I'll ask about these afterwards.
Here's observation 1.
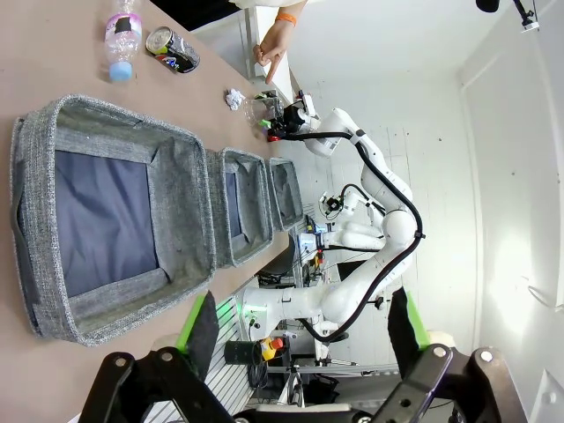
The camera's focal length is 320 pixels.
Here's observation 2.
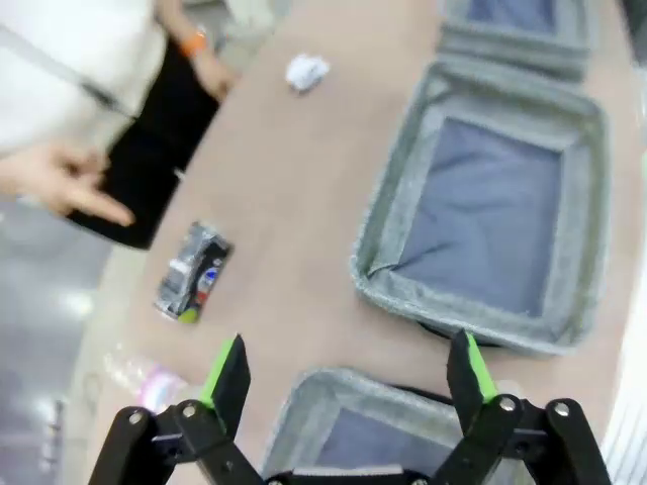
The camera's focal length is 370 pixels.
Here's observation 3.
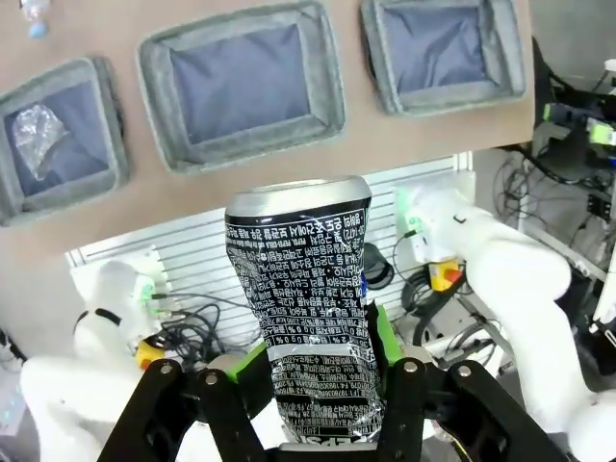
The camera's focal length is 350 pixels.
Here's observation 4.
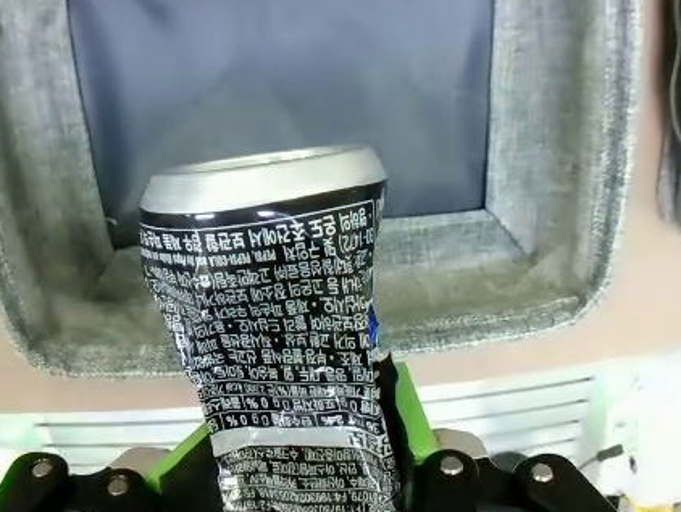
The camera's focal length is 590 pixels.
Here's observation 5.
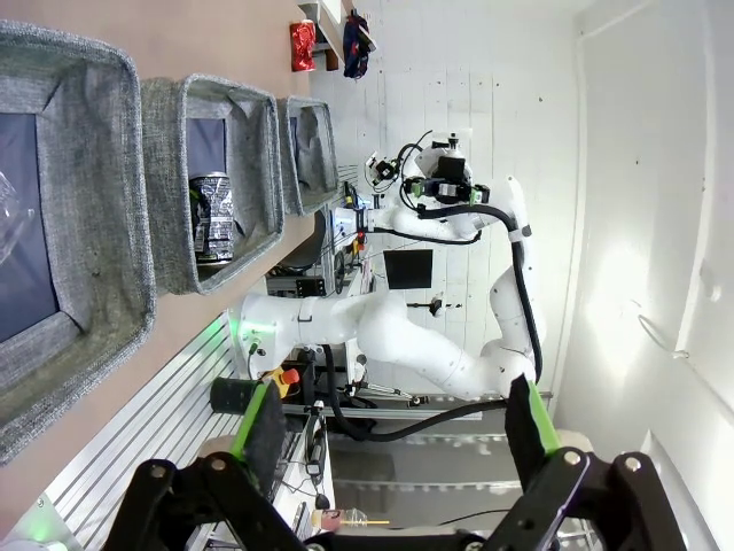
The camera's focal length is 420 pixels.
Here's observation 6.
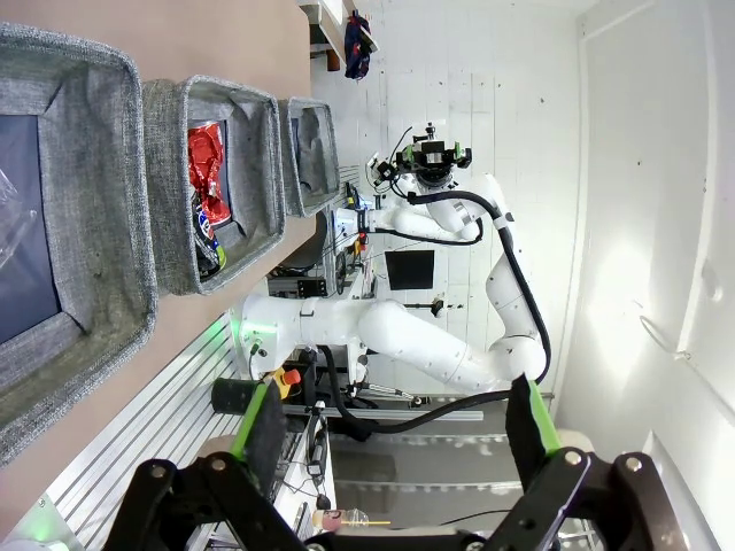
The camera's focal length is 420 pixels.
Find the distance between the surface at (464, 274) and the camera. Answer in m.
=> 3.70 meters
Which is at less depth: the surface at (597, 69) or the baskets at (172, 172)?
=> The baskets at (172, 172)
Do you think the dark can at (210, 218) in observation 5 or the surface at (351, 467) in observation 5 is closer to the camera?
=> The dark can at (210, 218) in observation 5
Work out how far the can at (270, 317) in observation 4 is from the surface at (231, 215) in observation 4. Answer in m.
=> 0.02 meters
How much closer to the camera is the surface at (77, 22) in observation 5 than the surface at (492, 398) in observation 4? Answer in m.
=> 0.33 meters
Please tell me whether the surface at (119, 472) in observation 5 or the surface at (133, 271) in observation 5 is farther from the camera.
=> The surface at (119, 472) in observation 5
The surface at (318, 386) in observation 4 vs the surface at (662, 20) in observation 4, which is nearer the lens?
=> The surface at (318, 386) in observation 4
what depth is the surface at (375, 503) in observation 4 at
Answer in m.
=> 0.12 meters
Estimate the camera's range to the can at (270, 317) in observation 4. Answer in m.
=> 0.11 meters
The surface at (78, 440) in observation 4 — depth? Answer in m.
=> 0.54 meters
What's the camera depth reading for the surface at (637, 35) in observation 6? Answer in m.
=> 2.06 meters
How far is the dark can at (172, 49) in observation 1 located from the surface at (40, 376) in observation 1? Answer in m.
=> 0.51 meters
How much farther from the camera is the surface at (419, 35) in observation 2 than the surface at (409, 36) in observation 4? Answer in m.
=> 0.21 meters
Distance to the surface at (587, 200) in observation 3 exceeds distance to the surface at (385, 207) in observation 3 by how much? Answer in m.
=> 0.47 meters
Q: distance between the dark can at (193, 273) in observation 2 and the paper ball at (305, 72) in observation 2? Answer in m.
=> 0.30 meters
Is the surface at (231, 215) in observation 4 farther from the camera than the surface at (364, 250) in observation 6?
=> Nope
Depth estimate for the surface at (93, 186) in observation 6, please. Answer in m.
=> 0.28 meters
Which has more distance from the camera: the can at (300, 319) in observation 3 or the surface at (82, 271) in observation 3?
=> The surface at (82, 271) in observation 3
